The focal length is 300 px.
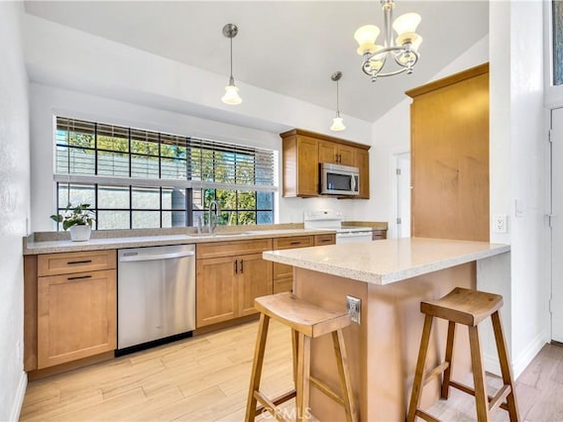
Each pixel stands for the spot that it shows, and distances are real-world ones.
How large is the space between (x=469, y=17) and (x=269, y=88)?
2.30 m

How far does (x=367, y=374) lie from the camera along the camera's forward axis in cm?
136

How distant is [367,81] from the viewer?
13.0 ft

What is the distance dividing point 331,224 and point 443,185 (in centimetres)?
245

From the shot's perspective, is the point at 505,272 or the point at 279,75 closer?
the point at 505,272

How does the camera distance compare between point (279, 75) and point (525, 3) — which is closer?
point (525, 3)

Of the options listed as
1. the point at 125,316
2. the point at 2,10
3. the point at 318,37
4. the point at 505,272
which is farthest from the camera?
the point at 318,37

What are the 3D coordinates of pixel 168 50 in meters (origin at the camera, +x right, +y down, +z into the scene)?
(-1.04, -1.48, 2.79)

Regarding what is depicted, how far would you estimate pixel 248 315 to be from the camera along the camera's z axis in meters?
3.15

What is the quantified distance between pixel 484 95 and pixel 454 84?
0.79 feet

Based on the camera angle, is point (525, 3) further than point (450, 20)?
No

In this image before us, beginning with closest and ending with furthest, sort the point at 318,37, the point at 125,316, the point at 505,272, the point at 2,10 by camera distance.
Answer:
1. the point at 2,10
2. the point at 505,272
3. the point at 125,316
4. the point at 318,37

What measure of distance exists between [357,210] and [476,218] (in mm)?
3025

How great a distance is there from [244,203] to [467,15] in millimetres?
3258

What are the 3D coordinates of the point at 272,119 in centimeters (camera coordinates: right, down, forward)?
(-11, -110, 363)

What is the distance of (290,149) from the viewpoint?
4057 mm

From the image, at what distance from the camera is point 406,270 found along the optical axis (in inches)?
47.1

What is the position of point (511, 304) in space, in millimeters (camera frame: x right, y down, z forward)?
(1556, 632, 1992)

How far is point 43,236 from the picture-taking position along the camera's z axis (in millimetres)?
2594

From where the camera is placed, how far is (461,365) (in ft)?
6.41

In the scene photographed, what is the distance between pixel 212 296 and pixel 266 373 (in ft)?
3.21

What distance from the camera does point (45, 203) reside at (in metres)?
2.63

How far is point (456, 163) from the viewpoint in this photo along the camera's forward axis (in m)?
2.25
